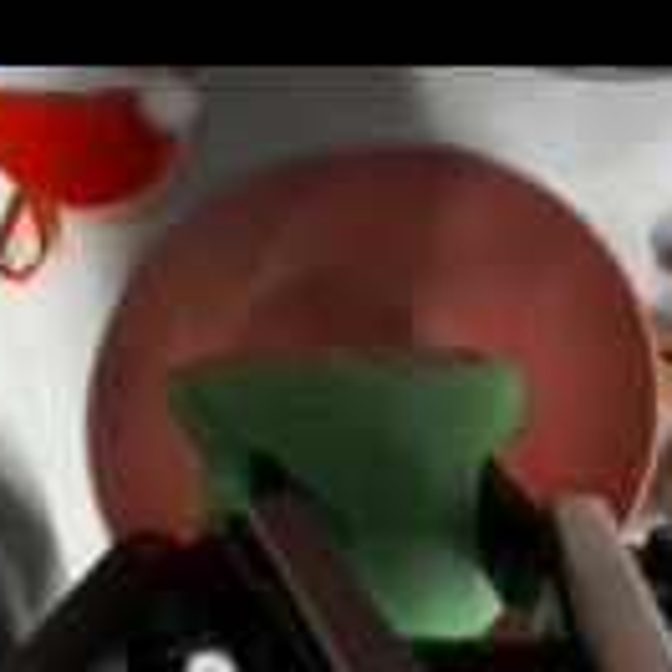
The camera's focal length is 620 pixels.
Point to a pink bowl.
(521, 262)
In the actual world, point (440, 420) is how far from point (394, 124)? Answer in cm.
14
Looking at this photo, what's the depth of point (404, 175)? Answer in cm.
19
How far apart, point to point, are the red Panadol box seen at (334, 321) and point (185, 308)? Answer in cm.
red Panadol box not visible
